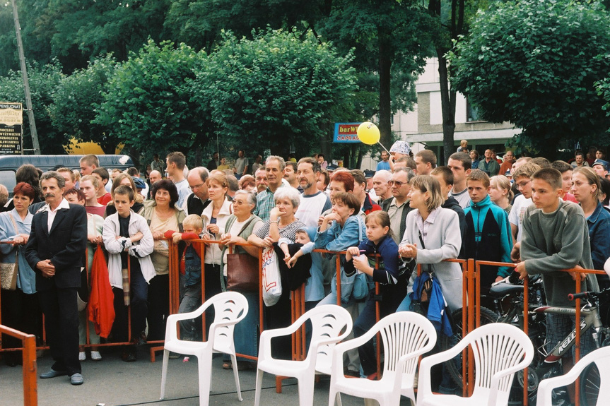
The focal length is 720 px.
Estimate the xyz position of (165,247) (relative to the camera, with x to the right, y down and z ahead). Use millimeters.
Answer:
(-1479, 471, 7574)

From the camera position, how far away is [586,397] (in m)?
4.78

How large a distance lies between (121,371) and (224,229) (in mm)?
1735

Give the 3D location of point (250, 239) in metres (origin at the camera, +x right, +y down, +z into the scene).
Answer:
(-0.51, 0.34, 6.72)

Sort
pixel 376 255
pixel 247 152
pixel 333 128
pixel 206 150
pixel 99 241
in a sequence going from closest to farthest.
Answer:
1. pixel 376 255
2. pixel 99 241
3. pixel 247 152
4. pixel 333 128
5. pixel 206 150

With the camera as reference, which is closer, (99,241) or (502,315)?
(502,315)

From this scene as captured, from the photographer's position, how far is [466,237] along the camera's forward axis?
21.1 ft

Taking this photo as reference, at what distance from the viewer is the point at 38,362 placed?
748 centimetres

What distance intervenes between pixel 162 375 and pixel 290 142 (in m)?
16.6

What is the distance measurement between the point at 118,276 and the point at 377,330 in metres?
3.30

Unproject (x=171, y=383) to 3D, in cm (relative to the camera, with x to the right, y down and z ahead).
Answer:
(-123, 166, 658)

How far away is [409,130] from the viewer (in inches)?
2128

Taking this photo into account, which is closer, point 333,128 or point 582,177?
point 582,177

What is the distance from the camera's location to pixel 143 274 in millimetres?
7438

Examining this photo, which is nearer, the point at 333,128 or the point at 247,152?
the point at 247,152

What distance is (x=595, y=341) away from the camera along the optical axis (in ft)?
15.8

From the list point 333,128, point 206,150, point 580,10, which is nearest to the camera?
point 580,10

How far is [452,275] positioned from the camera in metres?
5.66

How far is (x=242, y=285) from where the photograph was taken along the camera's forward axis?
687cm

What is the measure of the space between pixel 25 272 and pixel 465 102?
38.6m

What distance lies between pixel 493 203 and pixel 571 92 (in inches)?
493

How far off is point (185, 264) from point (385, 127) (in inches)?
780

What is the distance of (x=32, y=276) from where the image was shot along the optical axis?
744 cm
